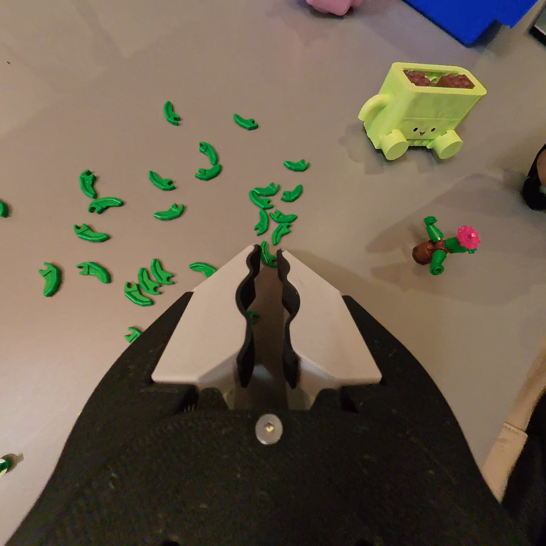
Query: distance camera the surface at (x=537, y=112)
Give it in metres.
Result: Estimated at 0.233 m.
Query: dist the blue bin near (x=472, y=17) to the grey table near (x=295, y=59) in metres?
Result: Somewhere around 0.183 m.
Query: If I'm looking through this camera, how far away is the blue bin near (x=472, y=17) in metres?
Result: Estimated at 0.219 m.
Query: How do the surface at (x=245, y=492) and the pink flower near (x=443, y=245) compare, which is closer to the camera?
Result: Should be the surface at (x=245, y=492).
Query: Straight-line distance, the surface at (x=537, y=112) to the surface at (x=194, y=41) in metres?
Result: Looks like 0.337 m.
Query: Identify the one closer to the camera: the grey table near (x=295, y=59) or the surface at (x=284, y=272).
Result: Closer: the surface at (x=284, y=272)
Query: Guess how far the surface at (x=194, y=41) is from the lens. Give it in metres.
Result: Its depth is about 0.183 m.
Query: Please report the distance between the lens and the surface at (x=96, y=197). Give it in metres.
Result: Looks like 0.144 m.
